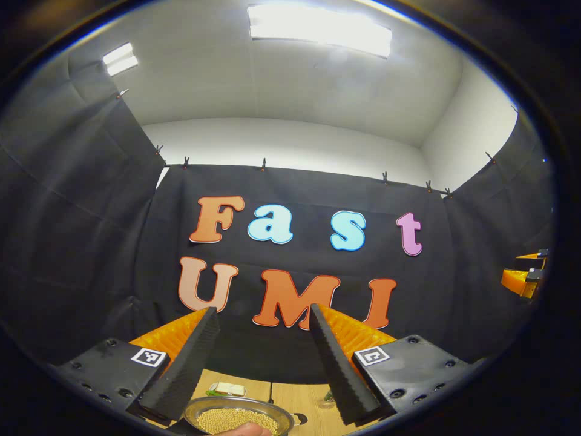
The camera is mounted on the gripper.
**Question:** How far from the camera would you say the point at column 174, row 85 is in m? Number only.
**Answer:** 1.52

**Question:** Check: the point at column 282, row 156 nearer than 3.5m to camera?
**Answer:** yep

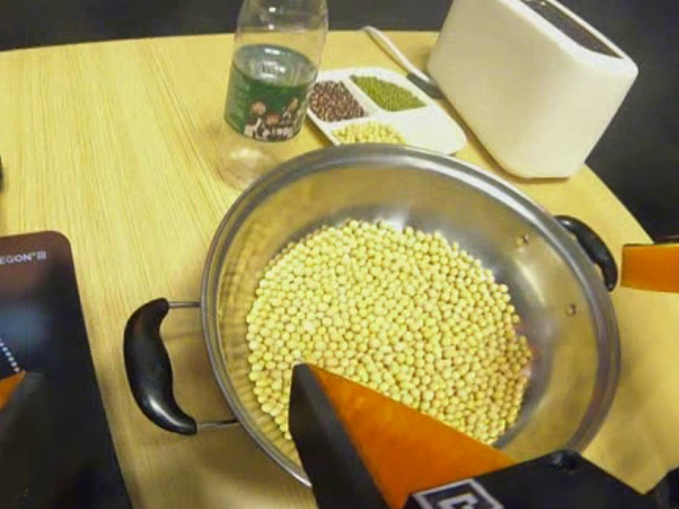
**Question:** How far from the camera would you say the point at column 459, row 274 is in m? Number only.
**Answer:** 0.36

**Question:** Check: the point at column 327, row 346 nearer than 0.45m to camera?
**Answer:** yep

